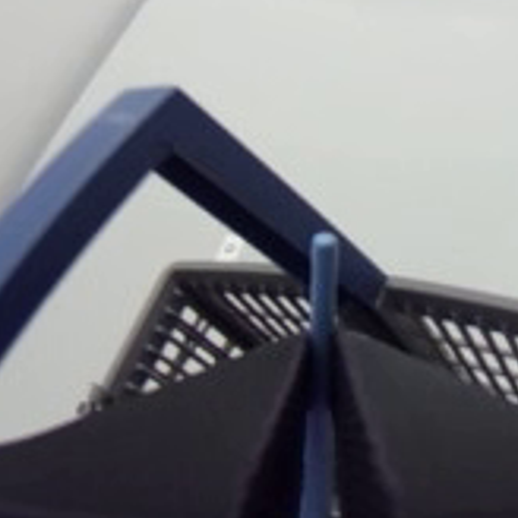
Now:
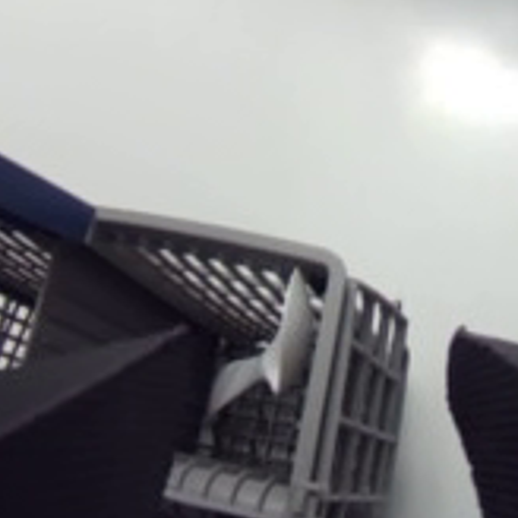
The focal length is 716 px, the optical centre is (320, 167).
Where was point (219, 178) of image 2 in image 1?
[477, 281]
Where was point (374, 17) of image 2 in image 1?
out of view
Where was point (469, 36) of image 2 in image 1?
out of view
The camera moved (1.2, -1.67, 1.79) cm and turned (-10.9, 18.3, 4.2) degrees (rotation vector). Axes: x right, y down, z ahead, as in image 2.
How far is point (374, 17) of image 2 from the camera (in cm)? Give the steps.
In image 1: out of view, so can't triangulate
Estimated depth ≈ 32.6 cm
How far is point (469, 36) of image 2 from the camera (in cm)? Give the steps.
In image 1: out of view, so can't triangulate
Estimated depth ≈ 30.8 cm
